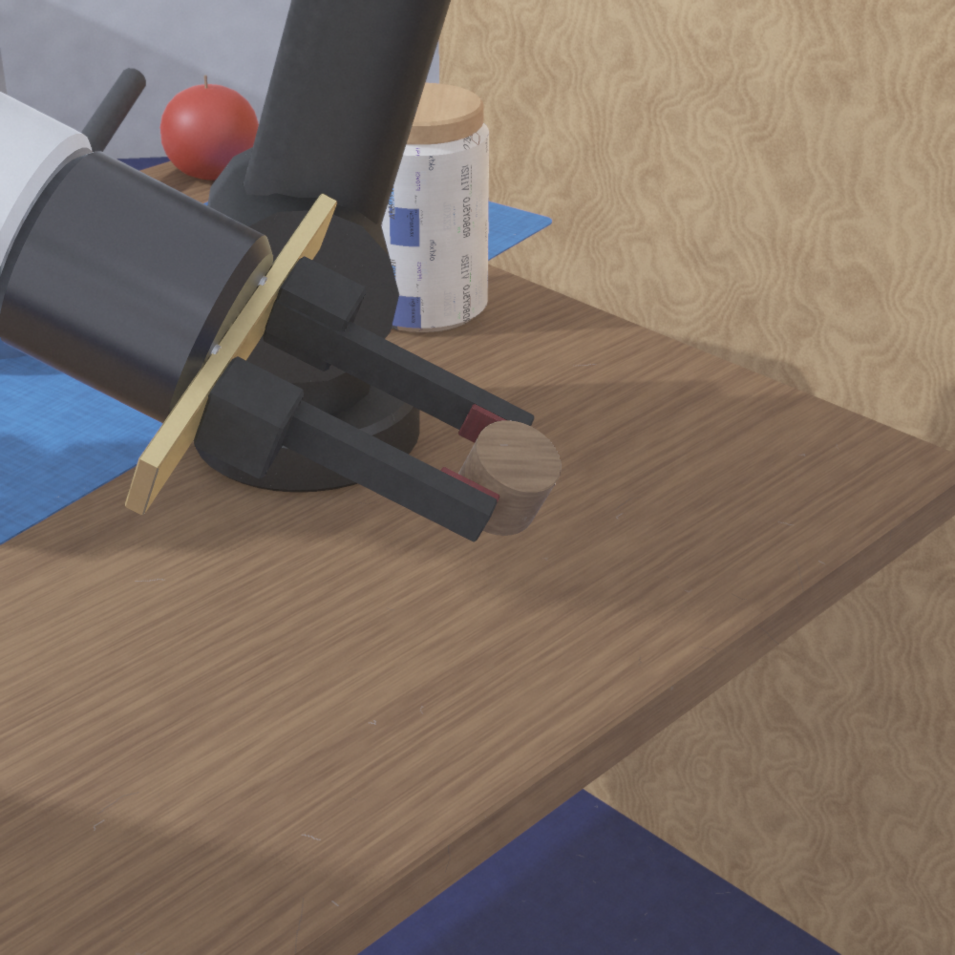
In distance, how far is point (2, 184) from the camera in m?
0.448

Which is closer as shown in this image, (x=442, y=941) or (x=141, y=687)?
(x=141, y=687)

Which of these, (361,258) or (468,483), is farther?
(361,258)

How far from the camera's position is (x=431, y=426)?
98.3cm

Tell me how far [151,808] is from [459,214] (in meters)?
0.485

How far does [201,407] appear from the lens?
45.1cm

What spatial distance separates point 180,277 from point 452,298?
62.9 cm

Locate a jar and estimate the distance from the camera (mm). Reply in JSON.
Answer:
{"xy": [441, 213], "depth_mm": 1041}

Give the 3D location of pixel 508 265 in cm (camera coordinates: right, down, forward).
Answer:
(3.1, -20.8, 160.3)

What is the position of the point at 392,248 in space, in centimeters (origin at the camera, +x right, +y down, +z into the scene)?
(-5.5, -14.8, 105.5)

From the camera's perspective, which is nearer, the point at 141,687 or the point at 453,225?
the point at 141,687

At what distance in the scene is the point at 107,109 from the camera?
128.1 cm

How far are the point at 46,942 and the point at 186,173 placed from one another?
0.804m

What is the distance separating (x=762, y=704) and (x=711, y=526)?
731 mm

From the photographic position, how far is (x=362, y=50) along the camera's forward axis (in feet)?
2.675

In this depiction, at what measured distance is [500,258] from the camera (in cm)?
160.7

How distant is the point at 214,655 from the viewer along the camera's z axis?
0.790 m

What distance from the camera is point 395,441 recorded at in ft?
3.040
